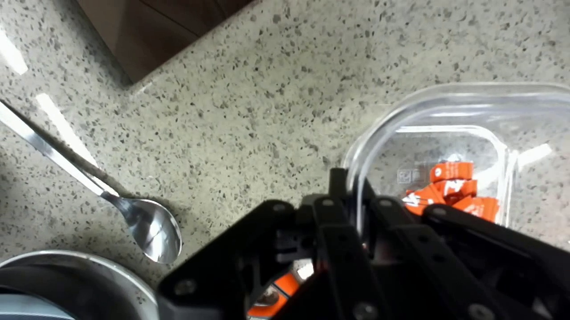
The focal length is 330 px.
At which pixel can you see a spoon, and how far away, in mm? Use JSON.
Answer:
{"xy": [156, 231], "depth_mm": 249}

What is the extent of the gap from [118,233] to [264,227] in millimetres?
201

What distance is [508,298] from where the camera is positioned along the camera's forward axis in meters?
0.08

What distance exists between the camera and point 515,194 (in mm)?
240

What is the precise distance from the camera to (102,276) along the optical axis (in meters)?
0.23

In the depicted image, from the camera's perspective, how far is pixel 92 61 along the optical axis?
0.816 ft

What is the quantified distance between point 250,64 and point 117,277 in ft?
0.59

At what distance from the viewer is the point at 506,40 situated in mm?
225

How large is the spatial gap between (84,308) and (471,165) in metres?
0.27

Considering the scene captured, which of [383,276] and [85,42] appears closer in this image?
[383,276]

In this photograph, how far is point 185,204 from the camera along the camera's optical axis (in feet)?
0.84

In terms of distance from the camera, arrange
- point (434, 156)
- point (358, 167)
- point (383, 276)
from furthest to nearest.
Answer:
point (434, 156) → point (358, 167) → point (383, 276)

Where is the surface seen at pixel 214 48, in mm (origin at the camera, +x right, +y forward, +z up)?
(-53, 239, 82)

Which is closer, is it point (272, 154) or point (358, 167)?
point (358, 167)

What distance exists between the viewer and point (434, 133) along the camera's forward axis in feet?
0.76

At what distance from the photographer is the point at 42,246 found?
0.884ft

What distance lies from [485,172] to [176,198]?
0.23 metres

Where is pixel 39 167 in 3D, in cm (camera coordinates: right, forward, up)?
(-19.6, 26.0, -0.5)
